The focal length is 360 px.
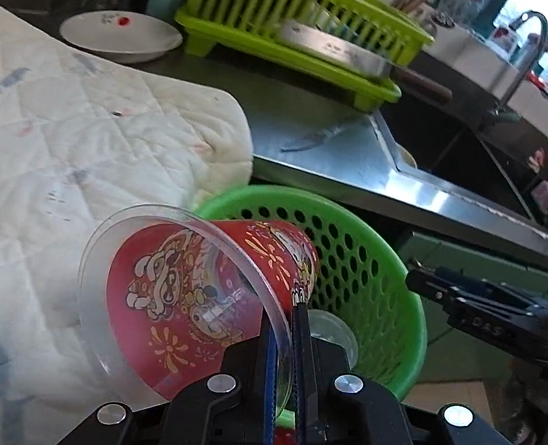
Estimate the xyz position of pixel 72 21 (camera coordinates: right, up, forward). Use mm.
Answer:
(-298, 294, 397)

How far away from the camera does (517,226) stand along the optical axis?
1.825 ft

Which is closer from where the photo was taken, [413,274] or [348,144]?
[413,274]

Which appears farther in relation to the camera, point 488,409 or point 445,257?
point 488,409

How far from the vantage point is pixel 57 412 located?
146 mm

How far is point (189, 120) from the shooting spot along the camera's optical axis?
13.97 inches

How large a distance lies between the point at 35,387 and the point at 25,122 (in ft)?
0.801

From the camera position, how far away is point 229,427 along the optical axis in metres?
0.067

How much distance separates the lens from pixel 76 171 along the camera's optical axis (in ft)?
0.846

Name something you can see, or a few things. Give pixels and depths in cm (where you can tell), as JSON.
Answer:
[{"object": "red printed plastic cup", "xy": [191, 307], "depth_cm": 15.5}, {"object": "green mesh basket", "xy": [376, 248]}]

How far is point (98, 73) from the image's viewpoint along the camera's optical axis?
0.346 metres

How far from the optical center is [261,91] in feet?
1.615

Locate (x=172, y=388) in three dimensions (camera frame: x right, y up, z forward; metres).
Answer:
(-0.049, -0.079, 0.152)

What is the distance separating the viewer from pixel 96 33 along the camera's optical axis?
0.430 m

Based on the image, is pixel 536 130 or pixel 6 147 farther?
pixel 536 130

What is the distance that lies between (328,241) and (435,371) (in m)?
0.821

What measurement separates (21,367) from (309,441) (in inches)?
7.03

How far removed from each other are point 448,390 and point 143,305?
1330 millimetres
